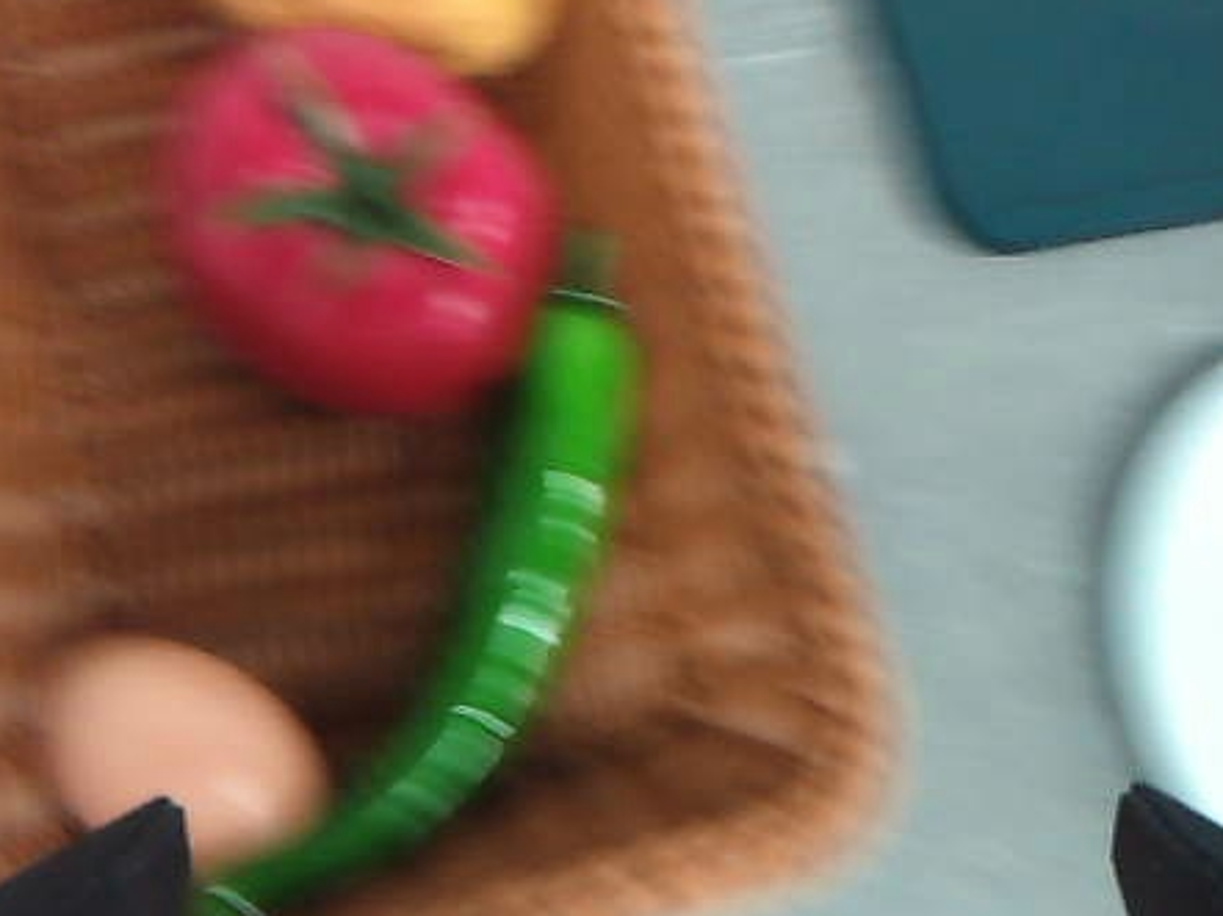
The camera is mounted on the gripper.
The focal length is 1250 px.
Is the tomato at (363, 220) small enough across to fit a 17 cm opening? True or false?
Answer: true
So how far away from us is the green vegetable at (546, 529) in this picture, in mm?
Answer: 288 mm
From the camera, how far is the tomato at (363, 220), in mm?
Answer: 260 mm
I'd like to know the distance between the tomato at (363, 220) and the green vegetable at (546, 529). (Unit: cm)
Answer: 7.8 cm
